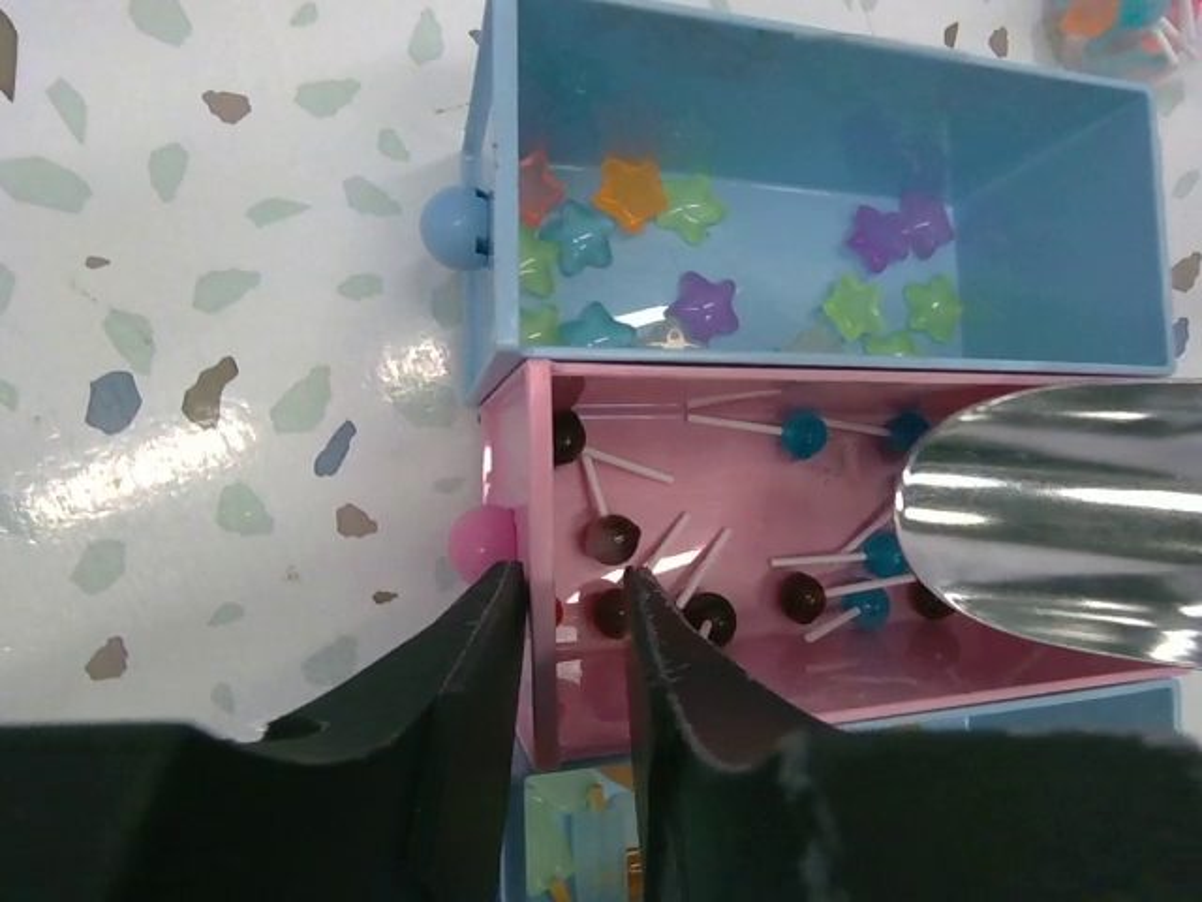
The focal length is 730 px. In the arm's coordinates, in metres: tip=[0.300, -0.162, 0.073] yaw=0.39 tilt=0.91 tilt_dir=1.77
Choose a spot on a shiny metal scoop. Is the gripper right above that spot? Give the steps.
Shiny metal scoop: pixel (1048, 506)
Spot straight below the gripper: (572, 577)
Gap right in the picture ≈ 0.105 m
Gap up in the picture ≈ 0.014 m
Picture right, in the arm's axes = (cos(yaw), sin(yaw)) = (cos(0.39), sin(0.39)) = (0.925, 0.380)
Picture up, in the arm's axes = (-sin(yaw), cos(yaw)) = (-0.380, 0.925)
Move = gap right × picture right + gap up × picture up = 0.105 × (0.925, 0.380) + 0.014 × (-0.380, 0.925) = (0.092, 0.053) m
Goal = tip + move = (0.300, -0.162) + (0.092, 0.053) = (0.392, -0.109) m
Distance to move = √(0.092² + 0.053²) = 0.106 m
Lined up (within 0.02 m)? 0.106 ≥ 0.02, so no
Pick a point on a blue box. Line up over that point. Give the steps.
Blue box: pixel (808, 126)
Spot straight below the gripper: (572, 577)
Gap right in the picture ≈ 0.070 m
Gap up in the picture ≈ 0.116 m
Picture right, in the arm's axes = (cos(yaw), sin(yaw)) = (cos(0.39), sin(0.39)) = (0.925, 0.380)
Picture up, in the arm's axes = (-sin(yaw), cos(yaw)) = (-0.380, 0.925)
Move = gap right × picture right + gap up × picture up = 0.070 × (0.925, 0.380) + 0.116 × (-0.380, 0.925) = (0.021, 0.134) m
Goal = tip + move = (0.300, -0.162) + (0.021, 0.134) = (0.321, -0.028) m
Distance to move = √(0.021² + 0.134²) = 0.136 m
Lined up to begin with (within 0.02 m)? 0.136 ≥ 0.02, so no
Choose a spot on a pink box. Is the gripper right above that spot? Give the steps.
Pink box: pixel (782, 506)
Spot straight below the gripper: (572, 577)
Gap right in the picture ≈ 0.078 m
Gap up in the picture ≈ 0.012 m
Picture right, in the arm's axes = (cos(yaw), sin(yaw)) = (cos(0.39), sin(0.39)) = (0.925, 0.380)
Picture up, in the arm's axes = (-sin(yaw), cos(yaw)) = (-0.380, 0.925)
Move = gap right × picture right + gap up × picture up = 0.078 × (0.925, 0.380) + 0.012 × (-0.380, 0.925) = (0.068, 0.041) m
Goal = tip + move = (0.300, -0.162) + (0.068, 0.041) = (0.368, -0.121) m
Distance to move = √(0.068² + 0.041²) = 0.079 m
Lined up (within 0.02 m)? 0.079 ≥ 0.02, so no
